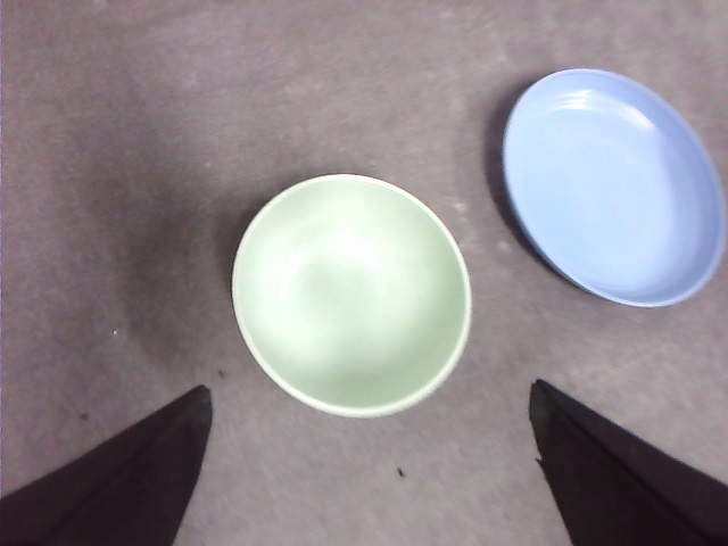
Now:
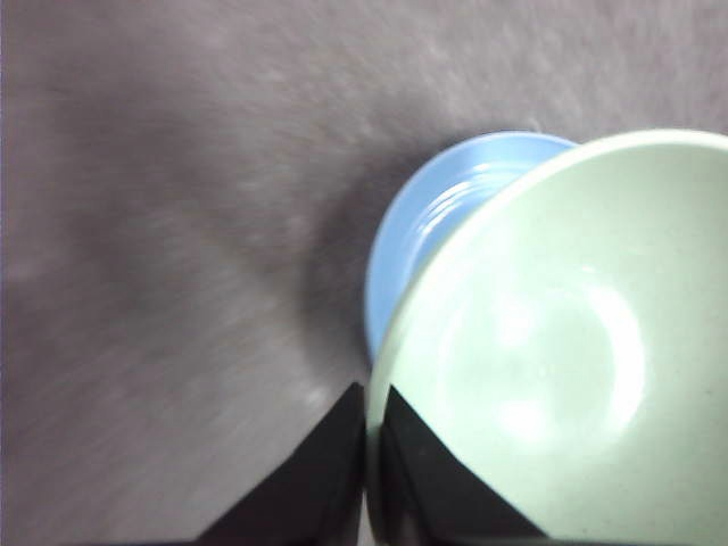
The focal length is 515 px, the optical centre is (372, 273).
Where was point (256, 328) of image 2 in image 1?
[430, 158]
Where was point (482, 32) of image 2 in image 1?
[586, 17]
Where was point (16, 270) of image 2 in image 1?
[299, 91]
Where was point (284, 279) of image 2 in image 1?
[449, 134]
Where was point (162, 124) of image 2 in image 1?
[385, 29]
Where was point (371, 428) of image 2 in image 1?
on the gripper
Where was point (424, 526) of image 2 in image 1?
on the gripper
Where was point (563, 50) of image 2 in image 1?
[639, 39]
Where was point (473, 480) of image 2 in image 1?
on the gripper
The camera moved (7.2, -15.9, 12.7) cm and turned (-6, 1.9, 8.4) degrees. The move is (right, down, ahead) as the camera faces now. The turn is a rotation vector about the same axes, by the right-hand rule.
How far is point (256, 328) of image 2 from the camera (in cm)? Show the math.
Match in image 1: (430, 158)
Lens distortion: small
With the camera's turn undone = (430, 158) rotated by (6, -1.9, -8.4) degrees = (392, 94)
Shift in y = 94 - 328 = -234 px
Pixels from centre = 94 - 273 = -179 px
Depth = (focal length · move down - pixels from centre · move ahead) / shift = (515 · (-15.9) - (-179) · 12.7) / (-234) = (-8188.5 - (-2273.3)) / (-234) = -5915.2 / (-234) = 25.3 cm
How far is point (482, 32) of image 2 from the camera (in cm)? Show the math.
Match in image 1: (586, 17)
Lens distortion: small
With the camera's turn undone = (586, 17) rotated by (6, -1.9, -8.4) degrees = (534, -80)
Shift in y = -80 - 32 = -112 px
Pixels from centre = -80 - 273 = -353 px
Depth = (focal length · move down - pixels from centre · move ahead) / shift = (515 · (-15.9) - (-353) · 12.7) / (-112) = (-8188.5 - (-4483.1)) / (-112) = -3705.4 / (-112) = 33.1 cm
